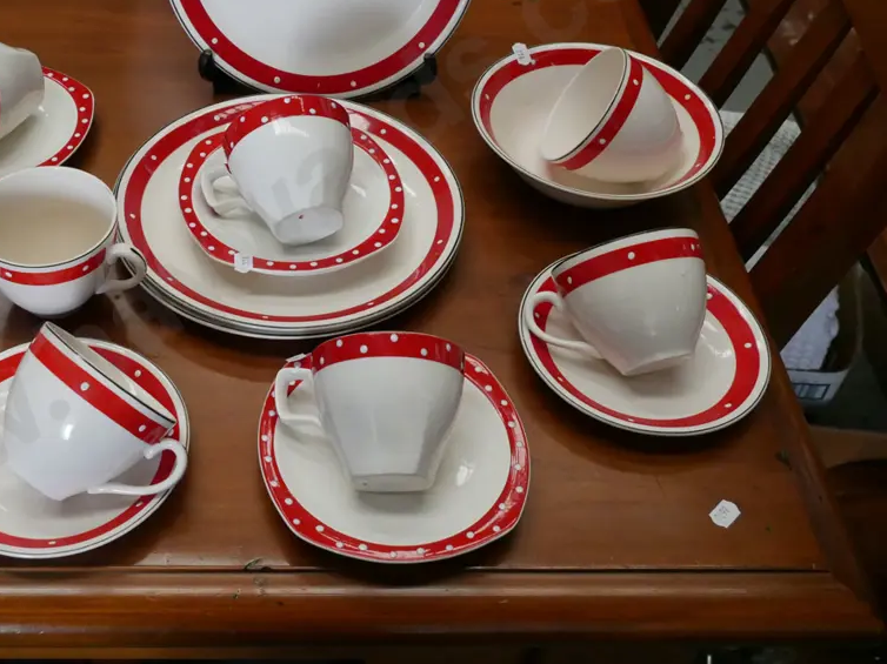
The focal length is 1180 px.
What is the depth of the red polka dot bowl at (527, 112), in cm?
85.6
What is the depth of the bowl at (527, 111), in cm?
85.6
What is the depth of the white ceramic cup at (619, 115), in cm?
80.6
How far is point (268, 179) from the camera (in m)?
0.74
